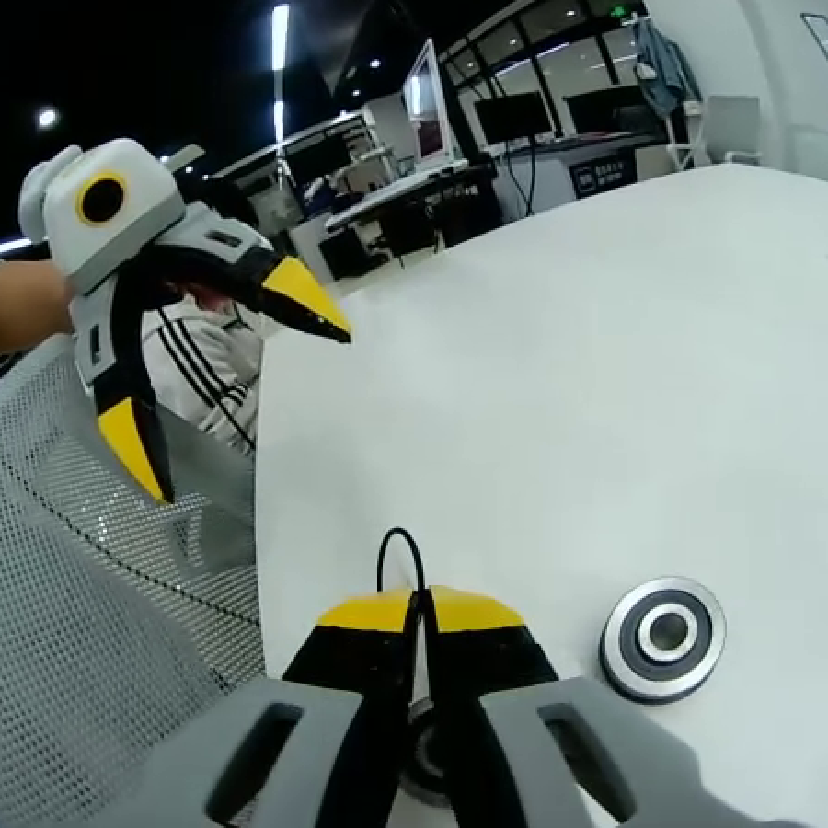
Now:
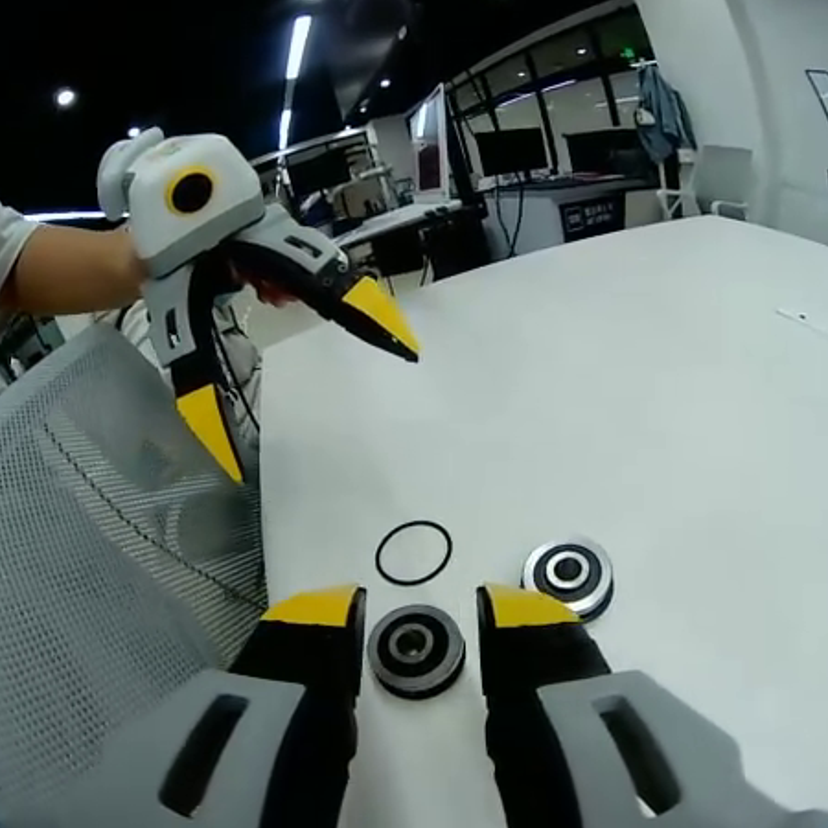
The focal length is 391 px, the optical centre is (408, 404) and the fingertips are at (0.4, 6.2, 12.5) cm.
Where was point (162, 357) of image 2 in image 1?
[86, 376]
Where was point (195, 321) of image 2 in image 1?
[117, 333]
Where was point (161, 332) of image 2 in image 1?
[85, 349]
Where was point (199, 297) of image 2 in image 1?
[121, 308]
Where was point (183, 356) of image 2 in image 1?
[103, 372]
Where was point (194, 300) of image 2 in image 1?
[116, 313]
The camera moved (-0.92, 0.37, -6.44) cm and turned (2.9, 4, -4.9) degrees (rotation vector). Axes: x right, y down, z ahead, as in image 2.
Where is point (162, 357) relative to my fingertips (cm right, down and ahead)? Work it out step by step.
In image 1: (86, 376)
Lens distortion: too large to triangulate
Depth ≈ 16.8 cm
Right of the camera ≈ -12.4 cm
Down from the camera ≈ -2.4 cm
Offset = (right, down, depth) - fingertips = (-12.4, -2.4, 16.8) - (0.4, 6.2, 12.5) = (-12.8, -8.6, 4.3) cm
Between the fingers? no
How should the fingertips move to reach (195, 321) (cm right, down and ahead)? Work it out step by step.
In image 1: (117, 333)
Lens distortion: too large to triangulate
Depth ≈ 18.1 cm
Right of the camera ≈ -11.2 cm
Down from the camera ≈ -4.4 cm
Offset = (right, down, depth) - fingertips = (-11.2, -4.4, 18.1) - (0.4, 6.2, 12.5) = (-11.6, -10.6, 5.6) cm
Between the fingers? no
